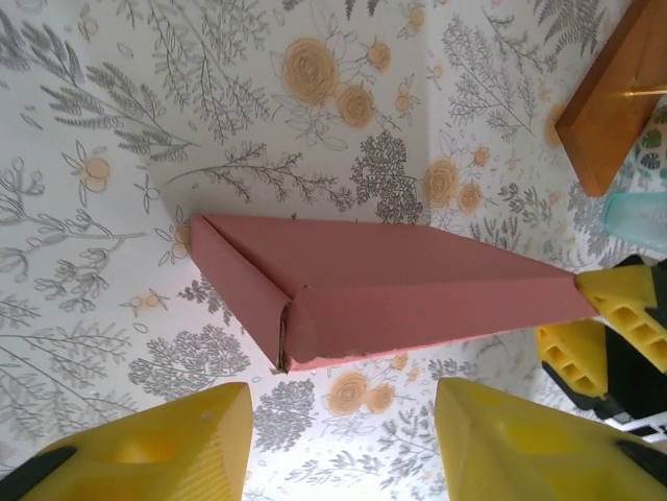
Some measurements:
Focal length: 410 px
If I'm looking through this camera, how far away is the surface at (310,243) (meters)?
Somewhere near 0.208 m.
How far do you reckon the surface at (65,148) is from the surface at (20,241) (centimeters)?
Somewhere around 5.1 cm.
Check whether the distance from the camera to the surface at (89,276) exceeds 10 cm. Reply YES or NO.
YES
